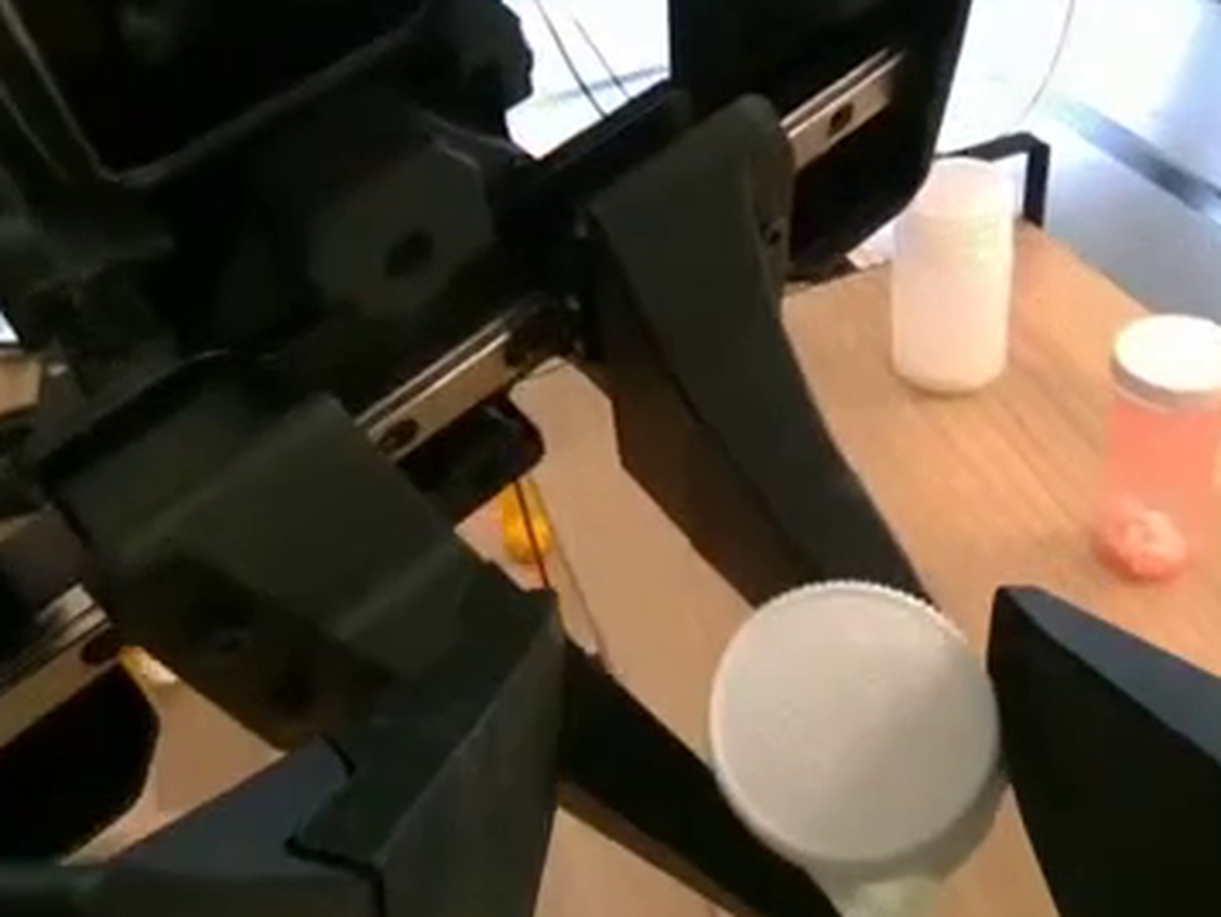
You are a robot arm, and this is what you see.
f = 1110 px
<question>Within the frame, could more equal-width items be lined up side by side to the right of the pink bottle at pixel 1164,443 than to its left?</question>
<answer>No.</answer>
<question>If a tracker's offset is estimated x minus true x (rightward positive), and it put the estimate on the white-capped vial when the truth was the pink bottle at pixel 1164,443, is the offset positive or negative?</question>
<answer>Negative.</answer>
